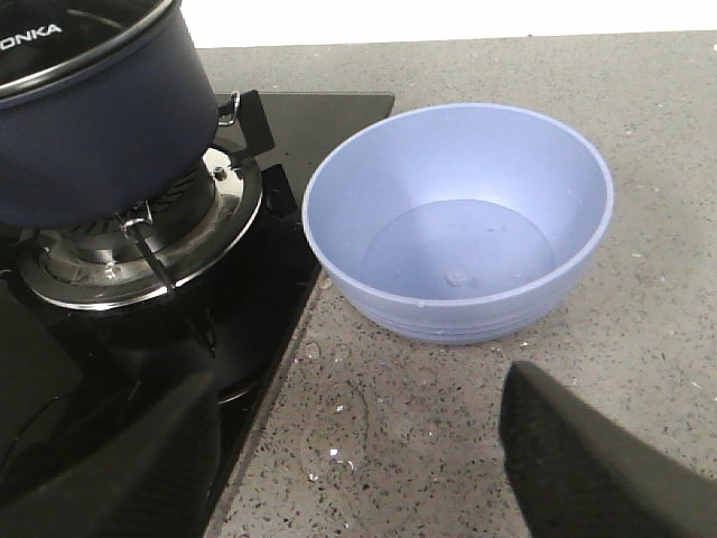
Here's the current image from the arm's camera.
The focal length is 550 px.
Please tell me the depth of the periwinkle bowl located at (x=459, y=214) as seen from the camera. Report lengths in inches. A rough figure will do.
13 in
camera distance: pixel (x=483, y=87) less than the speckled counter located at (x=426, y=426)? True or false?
false
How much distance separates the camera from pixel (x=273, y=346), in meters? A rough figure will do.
0.31 m
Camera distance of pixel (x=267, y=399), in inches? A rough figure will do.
11 in
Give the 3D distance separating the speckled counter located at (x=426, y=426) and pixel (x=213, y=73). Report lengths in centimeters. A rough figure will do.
44 cm
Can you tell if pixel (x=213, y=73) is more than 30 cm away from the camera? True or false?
true
